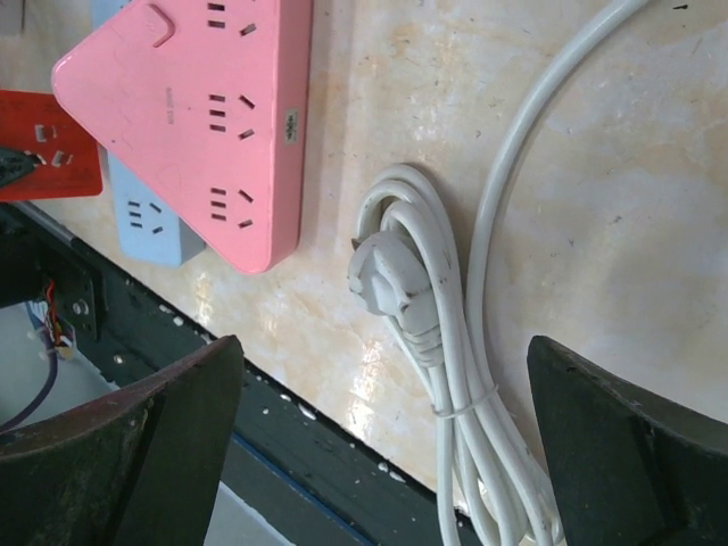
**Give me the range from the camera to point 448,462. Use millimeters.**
Approx. 212 mm

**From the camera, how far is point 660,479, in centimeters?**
Approx. 7 cm

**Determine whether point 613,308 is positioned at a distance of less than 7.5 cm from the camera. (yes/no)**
No

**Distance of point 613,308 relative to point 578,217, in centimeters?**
Approx. 4 cm

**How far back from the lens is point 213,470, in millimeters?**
Approx. 125 mm

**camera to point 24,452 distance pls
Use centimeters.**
Approx. 7 cm

